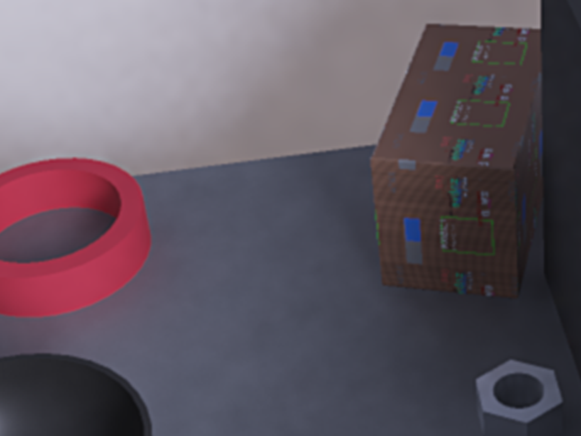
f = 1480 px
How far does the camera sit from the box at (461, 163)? Roughly 640 millimeters
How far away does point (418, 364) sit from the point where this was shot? Roughly 649 millimeters
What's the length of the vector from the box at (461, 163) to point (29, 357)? Roughly 201 millimeters
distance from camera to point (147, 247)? Roughly 732 millimeters
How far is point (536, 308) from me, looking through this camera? Roughly 670 millimeters
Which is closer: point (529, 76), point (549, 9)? Point (549, 9)
